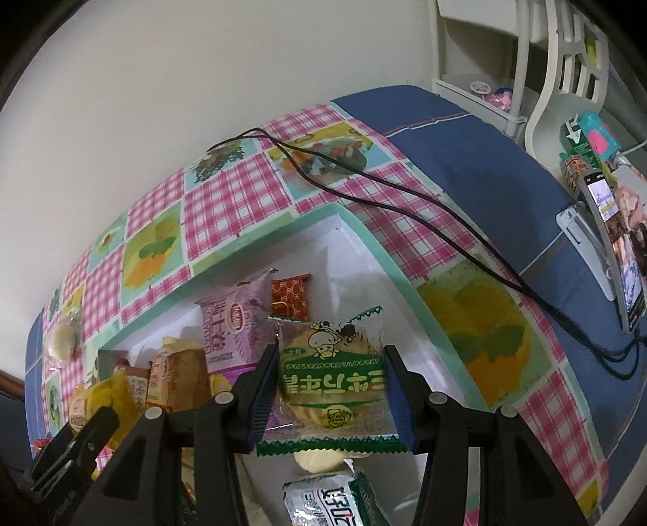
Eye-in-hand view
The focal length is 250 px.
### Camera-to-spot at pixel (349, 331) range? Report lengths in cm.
10.8 cm

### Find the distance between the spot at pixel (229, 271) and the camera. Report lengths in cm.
19.6 cm

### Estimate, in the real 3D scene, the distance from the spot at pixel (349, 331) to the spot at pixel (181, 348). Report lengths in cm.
12.5 cm

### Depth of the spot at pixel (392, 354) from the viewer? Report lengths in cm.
10.2 cm

